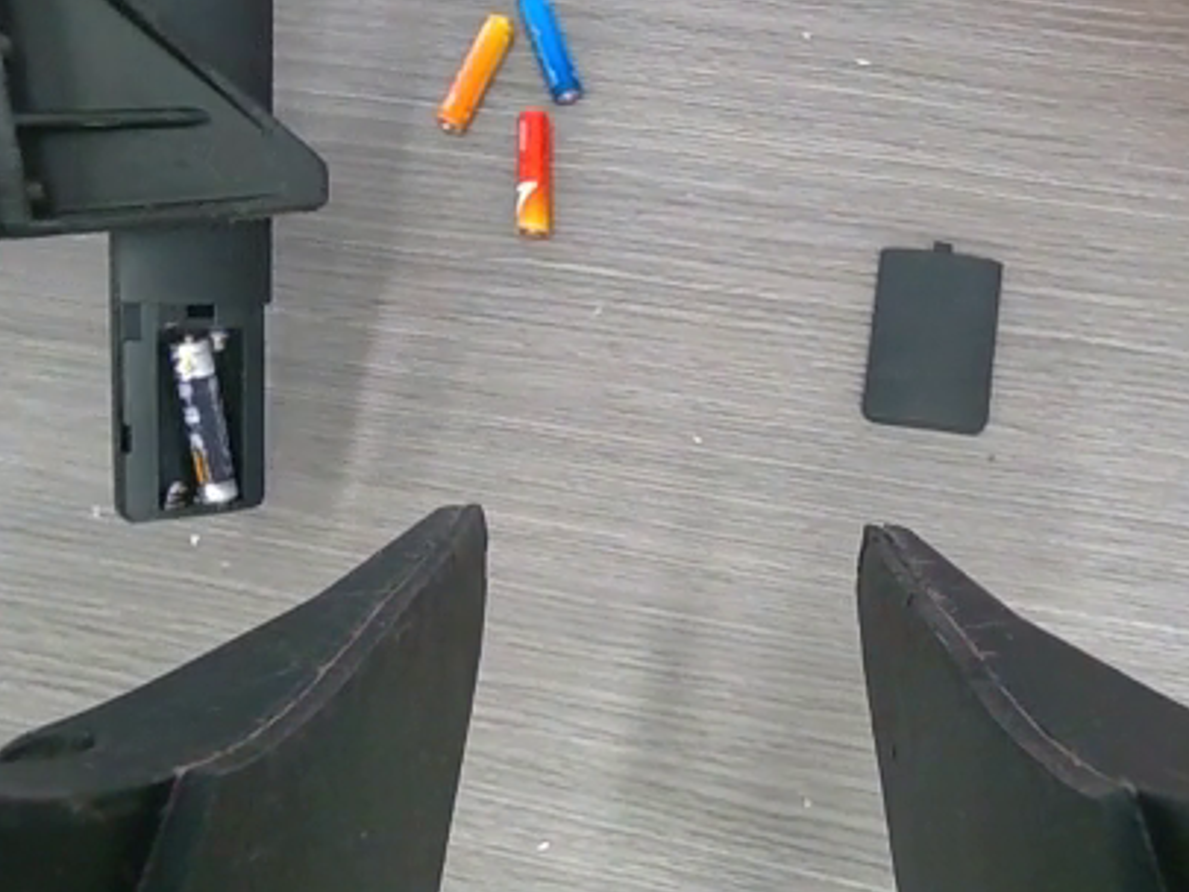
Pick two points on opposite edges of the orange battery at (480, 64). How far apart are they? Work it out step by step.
True size ≈ 4.4 cm
Edges: (446, 131), (504, 19)
Apparent size = √((504 − 446)² + (131 − 19)²) = 126 px
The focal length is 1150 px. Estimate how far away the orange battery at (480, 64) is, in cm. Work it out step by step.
Distance = focal length × true size / apparent size = 1150 × 4.4 / 126 = 40.2 cm
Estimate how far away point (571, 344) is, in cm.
36.6
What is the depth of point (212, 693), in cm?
8.8
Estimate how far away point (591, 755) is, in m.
0.33
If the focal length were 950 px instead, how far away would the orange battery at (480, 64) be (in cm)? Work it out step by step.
Distance = focal length × true size / apparent size = 950 × 4.4 / 126 = 33.2 cm
